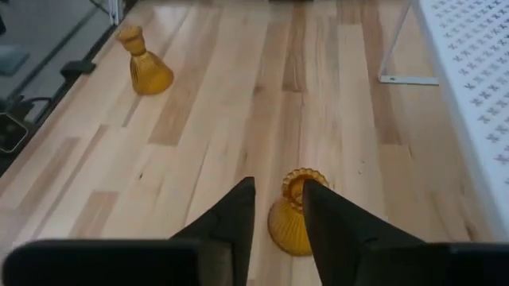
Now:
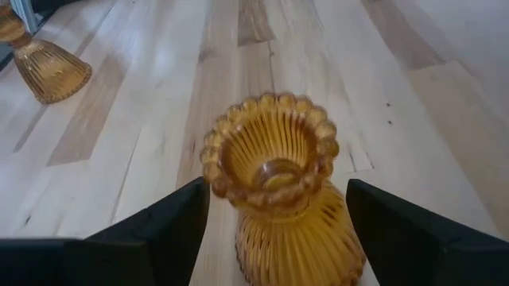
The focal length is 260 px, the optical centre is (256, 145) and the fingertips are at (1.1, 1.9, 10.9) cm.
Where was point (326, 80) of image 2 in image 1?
[332, 135]
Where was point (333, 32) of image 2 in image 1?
[345, 100]
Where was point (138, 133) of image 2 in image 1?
[210, 136]
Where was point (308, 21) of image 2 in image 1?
[332, 85]
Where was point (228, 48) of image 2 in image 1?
[274, 90]
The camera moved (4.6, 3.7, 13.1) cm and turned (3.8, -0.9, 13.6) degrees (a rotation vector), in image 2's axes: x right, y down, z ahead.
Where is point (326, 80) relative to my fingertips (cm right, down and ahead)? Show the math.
In image 1: (332, 135)
Lens distortion: small
Corrected for the turn = (332, 135) rotated by (-3.8, 0.9, -13.6) degrees = (334, 134)
Parallax in y = 134 - 80 = 54 px
Pixels from centre = 134 - 145 = -11 px
Depth = (focal length * move down - pixels from centre * move ahead) / parallax = (260 * 3.7 - (-11) * 13.1) / 54 = (962 - (-144.1)) / 54 = 1106.1 / 54 = 20.5 cm
Right of the camera = (x - centre x) * depth / focal length = (326 - 256) * 20.5 / 260 = 5.5 cm
Down from the camera = (y - centre y) * depth / focal length = (80 - 145) * 20.5 / 260 = -5.1 cm
Offset = (right, down, depth) - fingertips = (5.5, -5.1, 20.5) - (1.1, 1.9, 10.9) = (4.4, -7.0, 9.6) cm
Between the fingers? no
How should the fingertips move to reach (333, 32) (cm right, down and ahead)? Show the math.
In image 1: (345, 100)
Lens distortion: small
Corrected for the turn = (345, 100) rotated by (-3.8, 0.9, -13.6) degrees = (337, 97)
Parallax in y = 97 - 32 = 65 px
Pixels from centre = 97 - 145 = -48 px
Depth = (focal length * move down - pixels from centre * move ahead) / parallax = (260 * 3.7 - (-48) * 13.1) / 65 = (962 - (-628.8)) / 65 = 1590.8 / 65 = 24.5 cm
Right of the camera ~ 7.4 cm
Down from the camera ~ -10.7 cm
Offset = (right, down, depth) - fingertips = (7.4, -10.7, 24.5) - (1.1, 1.9, 10.9) = (6.3, -12.6, 13.6) cm
Between the fingers? no
